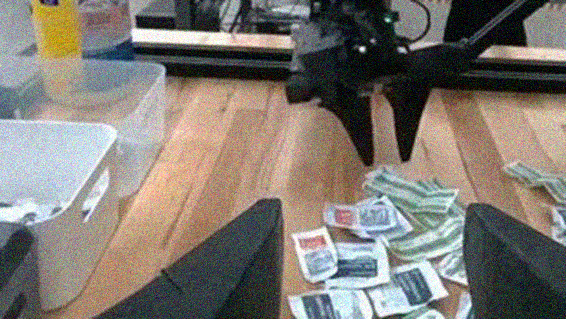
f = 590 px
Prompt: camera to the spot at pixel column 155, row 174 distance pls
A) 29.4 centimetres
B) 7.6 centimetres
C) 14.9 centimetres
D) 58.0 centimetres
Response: D

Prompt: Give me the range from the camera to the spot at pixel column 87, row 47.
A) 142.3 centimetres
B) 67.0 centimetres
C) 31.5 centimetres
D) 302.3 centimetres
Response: B

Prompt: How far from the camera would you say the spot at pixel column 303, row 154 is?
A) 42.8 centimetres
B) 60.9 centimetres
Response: B

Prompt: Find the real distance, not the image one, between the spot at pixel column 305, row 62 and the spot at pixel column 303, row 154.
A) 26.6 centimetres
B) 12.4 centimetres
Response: B

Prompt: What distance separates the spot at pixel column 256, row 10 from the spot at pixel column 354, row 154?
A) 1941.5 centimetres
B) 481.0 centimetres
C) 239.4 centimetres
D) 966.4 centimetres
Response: C

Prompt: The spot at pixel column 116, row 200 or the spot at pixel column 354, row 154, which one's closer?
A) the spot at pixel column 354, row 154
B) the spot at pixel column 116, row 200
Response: B

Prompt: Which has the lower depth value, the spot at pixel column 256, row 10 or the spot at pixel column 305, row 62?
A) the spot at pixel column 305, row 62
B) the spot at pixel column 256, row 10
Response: A

